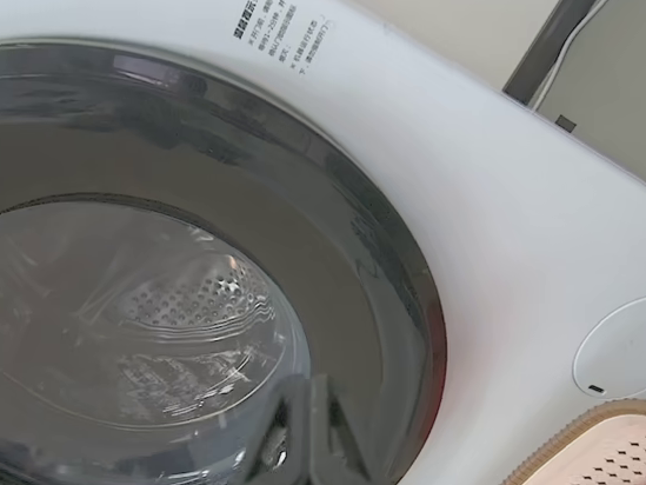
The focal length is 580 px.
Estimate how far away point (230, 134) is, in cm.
28.4
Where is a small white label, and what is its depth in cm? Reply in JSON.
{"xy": [279, 31], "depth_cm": 28.5}
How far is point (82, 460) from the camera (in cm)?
49.3
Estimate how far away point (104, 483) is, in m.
0.501
